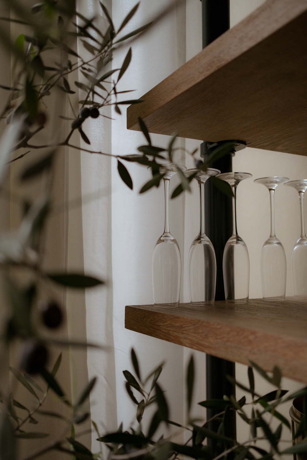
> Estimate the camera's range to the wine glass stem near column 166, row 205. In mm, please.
Close to 884 mm.
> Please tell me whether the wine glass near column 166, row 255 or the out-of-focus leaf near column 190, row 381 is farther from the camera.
The wine glass, it's more distant.
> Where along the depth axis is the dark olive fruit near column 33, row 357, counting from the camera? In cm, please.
Around 42.8 cm.
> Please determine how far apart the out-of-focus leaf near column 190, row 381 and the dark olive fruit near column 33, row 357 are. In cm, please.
I'd say 23.1 cm.
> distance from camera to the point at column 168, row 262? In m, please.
It's about 0.876 m away.
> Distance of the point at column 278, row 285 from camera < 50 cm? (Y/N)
N
